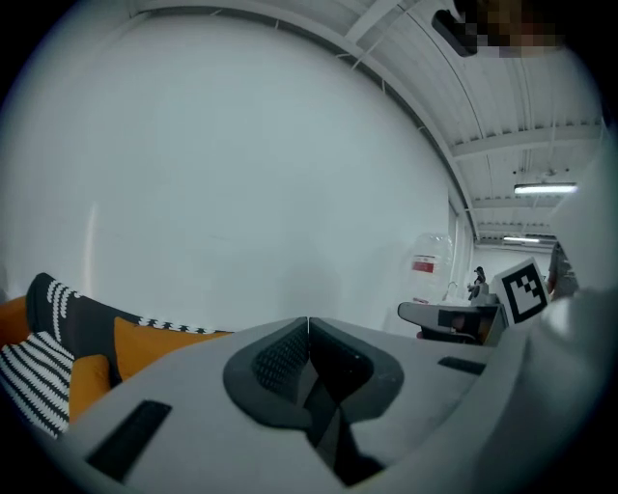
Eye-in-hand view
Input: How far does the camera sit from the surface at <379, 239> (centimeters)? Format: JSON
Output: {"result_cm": 84.7}
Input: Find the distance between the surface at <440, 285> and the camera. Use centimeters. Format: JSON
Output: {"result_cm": 67.5}
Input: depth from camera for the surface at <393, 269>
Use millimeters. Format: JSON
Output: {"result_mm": 939}
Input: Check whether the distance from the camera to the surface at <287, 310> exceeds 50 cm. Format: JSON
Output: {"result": true}
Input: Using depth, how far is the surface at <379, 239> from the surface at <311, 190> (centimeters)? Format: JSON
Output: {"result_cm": 51.8}
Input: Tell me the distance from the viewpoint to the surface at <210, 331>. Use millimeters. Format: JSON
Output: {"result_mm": 441}
